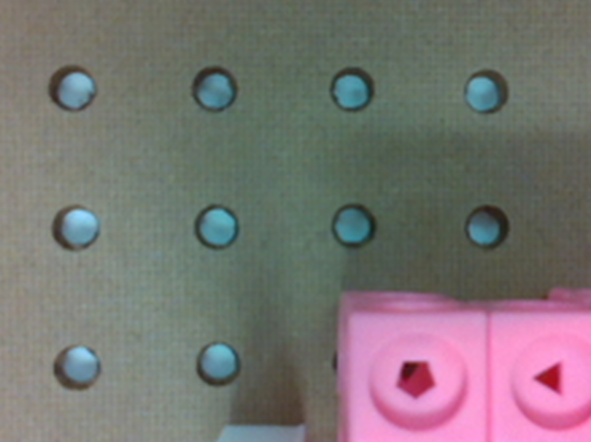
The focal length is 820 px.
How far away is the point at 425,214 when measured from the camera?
153 mm

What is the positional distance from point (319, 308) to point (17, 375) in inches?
2.20

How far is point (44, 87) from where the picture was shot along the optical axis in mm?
154

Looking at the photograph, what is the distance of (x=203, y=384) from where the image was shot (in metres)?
0.15

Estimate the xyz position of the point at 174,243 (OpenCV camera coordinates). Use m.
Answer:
(-0.022, 0.004, 0.154)

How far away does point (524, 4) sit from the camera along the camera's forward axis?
0.501ft

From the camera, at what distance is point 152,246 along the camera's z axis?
15.4cm

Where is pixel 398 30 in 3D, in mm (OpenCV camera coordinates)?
(19, -35, 153)

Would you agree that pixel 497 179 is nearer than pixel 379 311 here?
No

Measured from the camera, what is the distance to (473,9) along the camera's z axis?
0.15 meters

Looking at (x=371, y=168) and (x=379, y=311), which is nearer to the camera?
(x=379, y=311)

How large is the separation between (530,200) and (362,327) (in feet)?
0.19

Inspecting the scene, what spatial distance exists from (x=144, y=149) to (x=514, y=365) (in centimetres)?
7.9

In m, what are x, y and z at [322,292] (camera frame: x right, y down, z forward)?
(0.005, 0.013, 0.153)

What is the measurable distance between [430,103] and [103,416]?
83 millimetres

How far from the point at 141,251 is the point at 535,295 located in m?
0.07

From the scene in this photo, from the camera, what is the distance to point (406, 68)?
15.3cm

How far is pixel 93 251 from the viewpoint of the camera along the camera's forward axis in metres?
0.15

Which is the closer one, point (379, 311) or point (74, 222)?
point (379, 311)

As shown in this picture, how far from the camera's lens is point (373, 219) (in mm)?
153
